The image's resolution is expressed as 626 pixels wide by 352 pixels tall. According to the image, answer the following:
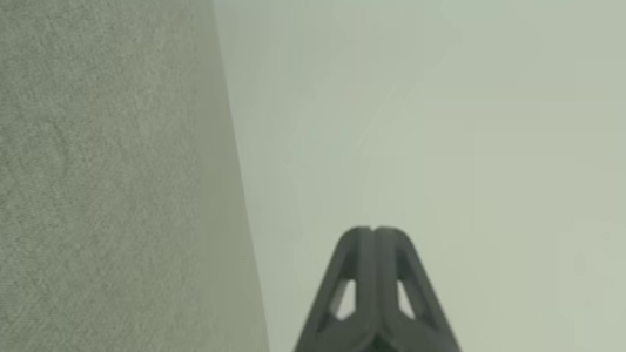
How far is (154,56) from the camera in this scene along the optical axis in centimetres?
30.3

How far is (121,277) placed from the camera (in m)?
0.264

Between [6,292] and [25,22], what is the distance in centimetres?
9.1

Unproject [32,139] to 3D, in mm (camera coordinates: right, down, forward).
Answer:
(-97, -13, 204)

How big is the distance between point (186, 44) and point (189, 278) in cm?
14.2

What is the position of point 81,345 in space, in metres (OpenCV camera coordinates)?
(-0.094, 0.069, 0.231)

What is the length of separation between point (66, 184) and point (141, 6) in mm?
112

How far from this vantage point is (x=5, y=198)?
0.623 ft

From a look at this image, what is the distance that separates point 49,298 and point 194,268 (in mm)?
149

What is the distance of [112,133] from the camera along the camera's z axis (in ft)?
0.847

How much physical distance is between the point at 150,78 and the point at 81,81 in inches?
2.68

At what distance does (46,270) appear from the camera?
0.690ft

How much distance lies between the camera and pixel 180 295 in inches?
13.09

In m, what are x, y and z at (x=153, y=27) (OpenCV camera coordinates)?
(-0.081, -0.076, 0.305)

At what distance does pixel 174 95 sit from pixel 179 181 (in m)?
0.049

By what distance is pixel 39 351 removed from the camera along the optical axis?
8.08 inches

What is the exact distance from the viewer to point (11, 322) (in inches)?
7.55

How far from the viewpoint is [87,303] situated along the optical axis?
0.235m
